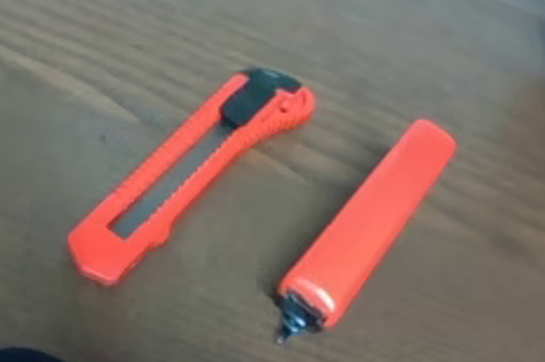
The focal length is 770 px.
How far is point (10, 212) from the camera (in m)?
0.273
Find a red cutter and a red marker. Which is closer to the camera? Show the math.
Red cutter: at (261, 102), depth ≈ 32.6 cm
Red marker: at (330, 273), depth ≈ 25.6 cm
Depths: 25.6 < 32.6
Closer: red marker
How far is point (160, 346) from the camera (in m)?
0.253
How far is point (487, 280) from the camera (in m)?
0.315
